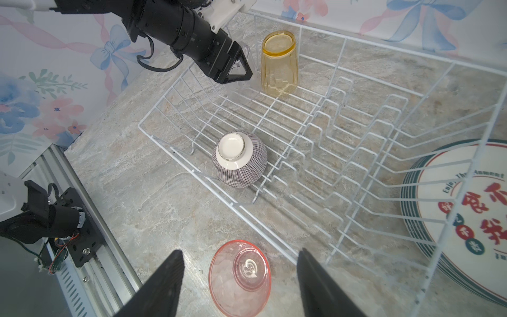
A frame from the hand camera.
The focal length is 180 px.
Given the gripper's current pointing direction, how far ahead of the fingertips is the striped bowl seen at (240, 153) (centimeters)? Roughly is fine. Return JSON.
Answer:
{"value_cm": 21}
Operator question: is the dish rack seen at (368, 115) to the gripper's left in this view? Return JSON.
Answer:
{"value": false}
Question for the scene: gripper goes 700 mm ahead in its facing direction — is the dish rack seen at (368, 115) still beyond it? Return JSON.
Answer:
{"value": false}
